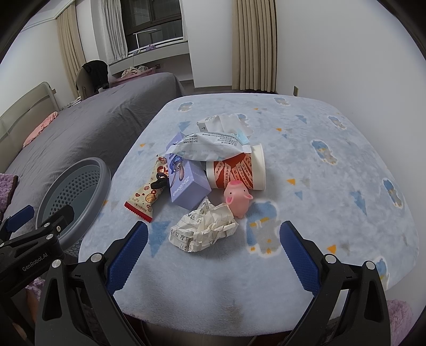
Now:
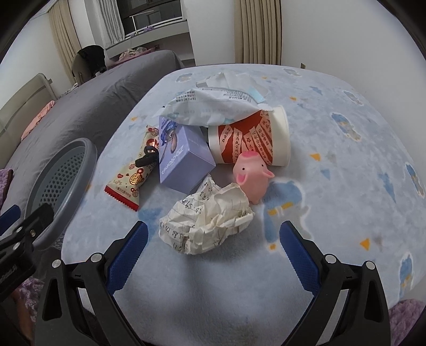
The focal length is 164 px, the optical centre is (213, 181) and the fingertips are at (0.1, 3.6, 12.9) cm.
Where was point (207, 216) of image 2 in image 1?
[205, 224]
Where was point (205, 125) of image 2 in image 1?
[204, 160]
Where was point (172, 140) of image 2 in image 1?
[180, 171]
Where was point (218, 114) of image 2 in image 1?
[214, 154]
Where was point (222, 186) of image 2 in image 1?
[216, 205]
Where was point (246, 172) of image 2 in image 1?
[232, 196]
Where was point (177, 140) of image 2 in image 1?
[184, 172]
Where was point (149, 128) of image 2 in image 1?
[159, 157]
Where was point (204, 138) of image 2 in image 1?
[203, 169]
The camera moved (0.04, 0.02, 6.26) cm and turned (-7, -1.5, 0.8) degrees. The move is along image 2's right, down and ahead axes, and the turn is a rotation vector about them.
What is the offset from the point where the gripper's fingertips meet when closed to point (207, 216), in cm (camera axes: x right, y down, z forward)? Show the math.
Same point in image 1: (205, 224)
Lens distortion: too large to triangulate
Depth ≈ 11.9 cm
Right of the camera = (x − centre x) × depth / focal length = (207 − 213) × 11.9 / 164 = -0.4 cm
Down from the camera = (y − centre y) × depth / focal length = (216 − 181) × 11.9 / 164 = 2.5 cm
From the fingertips = (right, down, depth) − fingertips = (-0.4, 2.5, 11.9) − (0.1, 3.6, 12.9) = (-0.5, -1.1, -1.0) cm
Is that point where the fingertips would close? maybe
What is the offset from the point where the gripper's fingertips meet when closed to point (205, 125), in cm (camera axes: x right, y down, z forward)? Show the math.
Same point in image 1: (204, 160)
Lens distortion: too large to triangulate
Depth ≈ 15.3 cm
Right of the camera ≈ -0.8 cm
Down from the camera ≈ -5.5 cm
From the fingertips = (right, down, depth) − fingertips = (-0.8, -5.5, 15.3) − (0.1, 3.6, 12.9) = (-0.9, -9.1, 2.4) cm
Is that point where the fingertips would close? no
